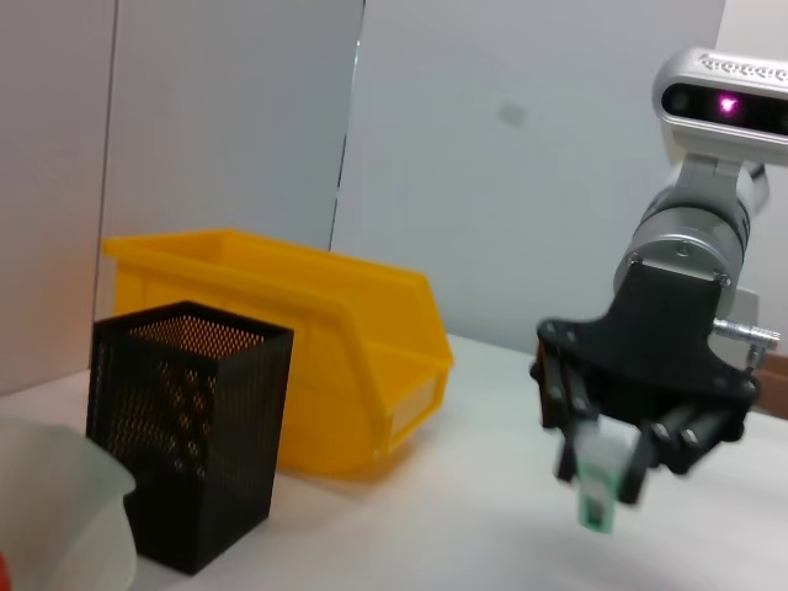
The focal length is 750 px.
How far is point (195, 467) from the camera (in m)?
0.35
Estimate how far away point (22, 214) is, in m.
0.51
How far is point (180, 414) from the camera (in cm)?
35.0
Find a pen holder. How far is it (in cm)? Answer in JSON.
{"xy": [186, 431], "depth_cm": 35.1}
